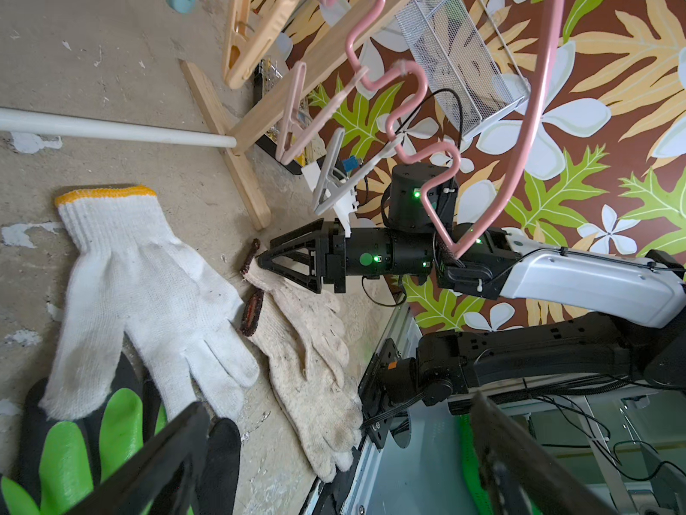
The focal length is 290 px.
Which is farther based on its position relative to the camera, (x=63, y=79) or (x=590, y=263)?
(x=590, y=263)

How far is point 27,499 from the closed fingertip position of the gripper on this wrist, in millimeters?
176

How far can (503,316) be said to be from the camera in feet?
2.320

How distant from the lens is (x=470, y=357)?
420 mm

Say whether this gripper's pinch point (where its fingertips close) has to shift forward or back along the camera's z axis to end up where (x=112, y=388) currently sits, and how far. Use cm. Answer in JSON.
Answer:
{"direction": "forward", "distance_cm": 9.2}

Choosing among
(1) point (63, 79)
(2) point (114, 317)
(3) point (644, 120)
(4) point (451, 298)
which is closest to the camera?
(2) point (114, 317)

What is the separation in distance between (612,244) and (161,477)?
2.604 ft

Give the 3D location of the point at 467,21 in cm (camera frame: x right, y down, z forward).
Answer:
(25.6, -45.6, 58.5)

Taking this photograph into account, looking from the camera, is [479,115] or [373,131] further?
[373,131]

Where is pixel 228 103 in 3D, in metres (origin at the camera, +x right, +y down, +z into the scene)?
(-0.172, -0.217, 0.431)

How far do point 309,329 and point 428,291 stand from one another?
1.547 ft

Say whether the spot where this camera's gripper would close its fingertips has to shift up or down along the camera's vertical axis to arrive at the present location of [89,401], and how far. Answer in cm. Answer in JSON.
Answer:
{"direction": "down", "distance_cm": 2.7}

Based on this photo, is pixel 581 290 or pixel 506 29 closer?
pixel 581 290

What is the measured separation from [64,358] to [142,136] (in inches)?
7.50

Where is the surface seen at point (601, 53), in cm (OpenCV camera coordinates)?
(47.5, -35.1, 52.2)

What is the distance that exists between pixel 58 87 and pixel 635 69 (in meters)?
0.831

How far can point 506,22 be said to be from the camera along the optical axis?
56.2 cm

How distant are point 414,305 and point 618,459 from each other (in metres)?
0.504

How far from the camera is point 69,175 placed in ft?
0.741

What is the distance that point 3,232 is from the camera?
0.184 m

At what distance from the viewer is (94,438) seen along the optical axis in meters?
0.174

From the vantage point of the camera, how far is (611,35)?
51.1 centimetres

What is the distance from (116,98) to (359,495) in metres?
0.504

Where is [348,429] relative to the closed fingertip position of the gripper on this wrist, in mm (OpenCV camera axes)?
(6, 153, 269)

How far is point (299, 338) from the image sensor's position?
0.353m

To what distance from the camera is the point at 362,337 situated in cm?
52.7

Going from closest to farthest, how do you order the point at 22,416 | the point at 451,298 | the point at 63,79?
the point at 22,416 → the point at 63,79 → the point at 451,298
